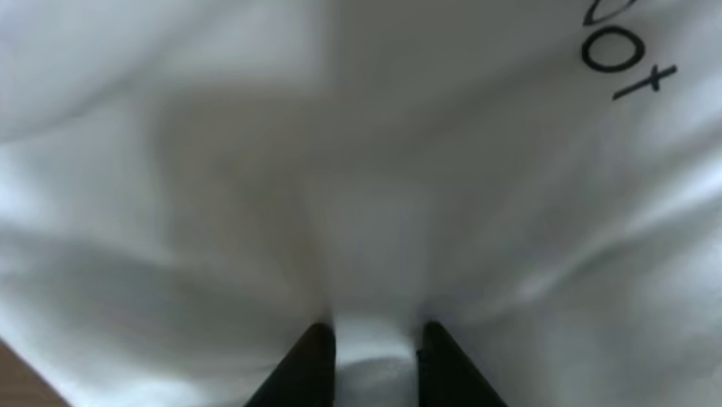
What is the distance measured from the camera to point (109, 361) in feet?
0.352

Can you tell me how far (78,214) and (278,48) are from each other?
0.190 ft

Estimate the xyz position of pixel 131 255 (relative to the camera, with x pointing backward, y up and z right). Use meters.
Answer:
(-0.100, -0.012, -0.052)

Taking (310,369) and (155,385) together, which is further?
(155,385)

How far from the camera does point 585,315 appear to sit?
9.7cm

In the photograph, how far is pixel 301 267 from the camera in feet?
0.324

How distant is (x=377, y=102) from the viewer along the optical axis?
90 mm

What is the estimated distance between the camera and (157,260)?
0.329 ft

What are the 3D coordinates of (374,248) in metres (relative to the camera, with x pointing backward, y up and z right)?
(-0.097, -0.010, 0.003)

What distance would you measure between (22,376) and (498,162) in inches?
4.95

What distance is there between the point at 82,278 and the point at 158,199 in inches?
1.05

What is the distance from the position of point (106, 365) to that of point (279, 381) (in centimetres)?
6.3

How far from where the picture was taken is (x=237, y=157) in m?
0.095

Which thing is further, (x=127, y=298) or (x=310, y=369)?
(x=127, y=298)

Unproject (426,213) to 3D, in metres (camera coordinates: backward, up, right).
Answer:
(-0.095, -0.002, 0.014)

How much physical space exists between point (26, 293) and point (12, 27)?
0.192 ft

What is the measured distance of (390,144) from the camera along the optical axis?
0.093 metres

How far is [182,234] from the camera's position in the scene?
9.9cm

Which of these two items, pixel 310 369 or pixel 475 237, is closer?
pixel 310 369

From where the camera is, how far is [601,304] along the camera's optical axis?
3.79 inches

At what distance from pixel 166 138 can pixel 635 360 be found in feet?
0.373
